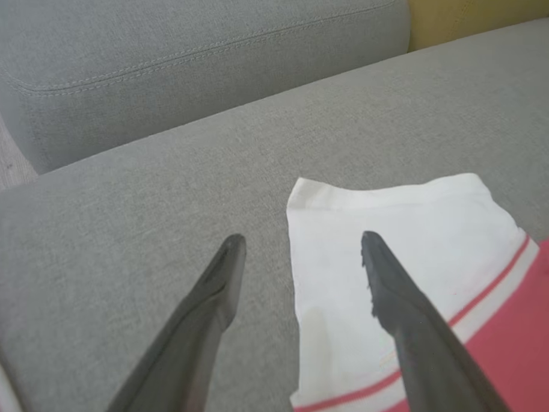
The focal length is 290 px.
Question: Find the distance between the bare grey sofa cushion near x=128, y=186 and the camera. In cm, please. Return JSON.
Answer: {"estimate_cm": 20.7}

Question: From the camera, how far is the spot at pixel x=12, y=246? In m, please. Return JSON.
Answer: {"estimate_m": 0.184}

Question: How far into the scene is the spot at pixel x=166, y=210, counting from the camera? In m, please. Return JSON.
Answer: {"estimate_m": 0.193}

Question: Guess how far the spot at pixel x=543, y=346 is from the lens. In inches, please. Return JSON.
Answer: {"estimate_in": 5.7}

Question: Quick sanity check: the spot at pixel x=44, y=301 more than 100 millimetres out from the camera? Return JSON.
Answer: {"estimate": true}

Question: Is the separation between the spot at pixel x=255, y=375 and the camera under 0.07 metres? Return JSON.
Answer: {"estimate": false}

